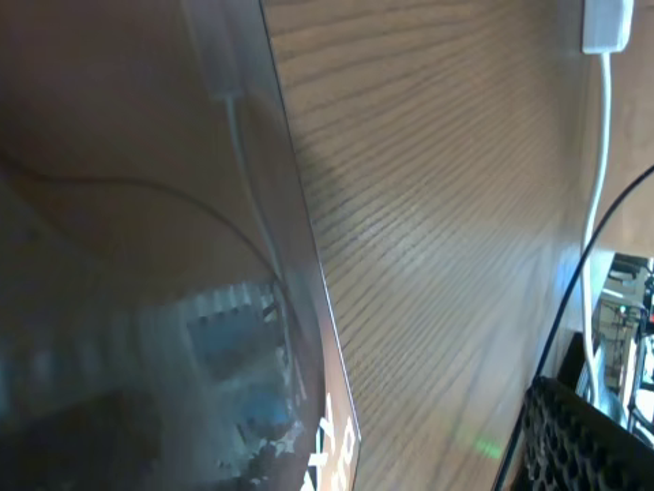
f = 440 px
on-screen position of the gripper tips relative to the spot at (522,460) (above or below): above
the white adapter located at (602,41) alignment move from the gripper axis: right 157mm / up 65mm
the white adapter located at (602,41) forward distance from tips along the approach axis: 282mm
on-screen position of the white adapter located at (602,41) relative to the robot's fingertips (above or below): above
